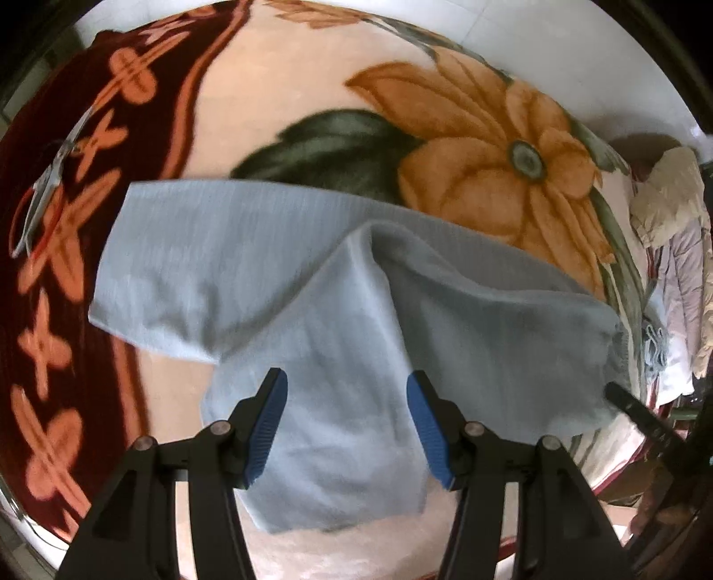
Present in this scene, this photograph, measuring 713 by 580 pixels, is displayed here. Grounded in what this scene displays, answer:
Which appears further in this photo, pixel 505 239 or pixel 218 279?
pixel 505 239

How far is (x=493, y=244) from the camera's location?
0.761 ft

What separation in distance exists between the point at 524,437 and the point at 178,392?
11.53 inches

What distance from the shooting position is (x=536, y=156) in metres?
0.291

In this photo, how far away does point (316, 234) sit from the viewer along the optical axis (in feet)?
0.667

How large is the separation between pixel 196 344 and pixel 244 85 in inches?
10.84

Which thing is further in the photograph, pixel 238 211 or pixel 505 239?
pixel 505 239

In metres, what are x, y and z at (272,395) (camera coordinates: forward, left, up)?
(0.099, 0.029, -0.036)

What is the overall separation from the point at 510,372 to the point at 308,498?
0.192 m

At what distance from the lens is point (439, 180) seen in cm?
25.4

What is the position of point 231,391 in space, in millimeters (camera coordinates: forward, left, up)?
(165, 78, -59)

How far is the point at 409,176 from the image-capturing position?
246 mm

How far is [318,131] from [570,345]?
34.8 cm

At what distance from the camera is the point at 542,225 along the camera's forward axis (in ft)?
0.913

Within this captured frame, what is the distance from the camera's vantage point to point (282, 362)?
0.169 m

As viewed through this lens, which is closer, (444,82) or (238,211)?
(238,211)

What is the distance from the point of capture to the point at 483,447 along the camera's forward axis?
0.065 m
